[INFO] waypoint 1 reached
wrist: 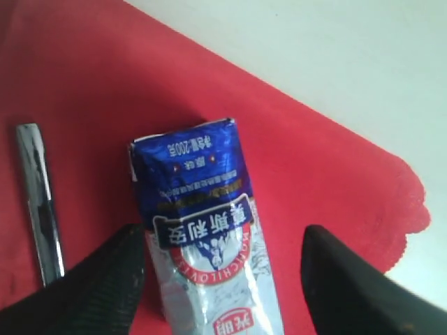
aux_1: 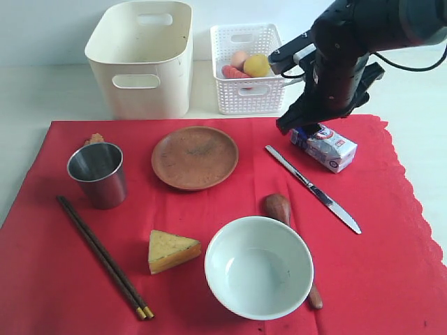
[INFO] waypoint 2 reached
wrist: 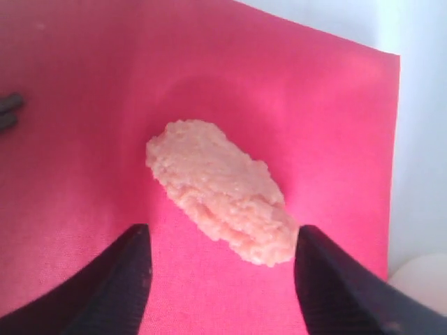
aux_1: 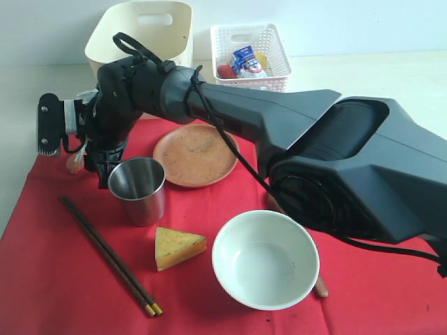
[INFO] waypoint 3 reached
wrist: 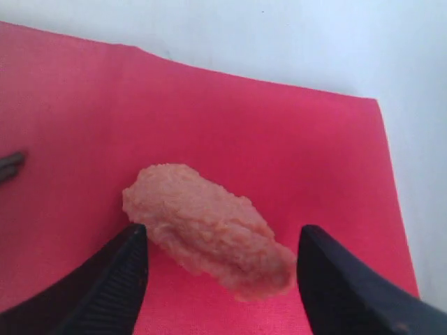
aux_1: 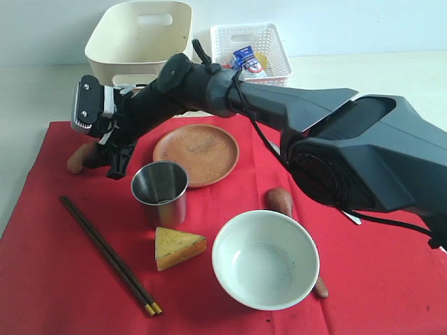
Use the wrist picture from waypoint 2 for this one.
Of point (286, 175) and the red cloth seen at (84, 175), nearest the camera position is the red cloth seen at (84, 175).
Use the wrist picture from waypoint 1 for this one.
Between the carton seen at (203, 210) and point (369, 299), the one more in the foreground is point (369, 299).
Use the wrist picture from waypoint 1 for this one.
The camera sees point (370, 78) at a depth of 22 centimetres.
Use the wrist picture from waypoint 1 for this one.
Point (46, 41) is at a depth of 16 centimetres.
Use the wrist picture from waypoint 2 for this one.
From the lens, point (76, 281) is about 8 centimetres away.
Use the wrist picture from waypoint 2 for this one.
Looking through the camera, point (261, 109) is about 15 centimetres away.
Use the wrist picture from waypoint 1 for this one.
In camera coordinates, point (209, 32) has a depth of 19 centimetres.
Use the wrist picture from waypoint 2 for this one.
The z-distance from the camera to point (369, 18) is 20 centimetres.
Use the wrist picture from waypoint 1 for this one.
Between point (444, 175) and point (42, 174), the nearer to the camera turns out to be point (42, 174).
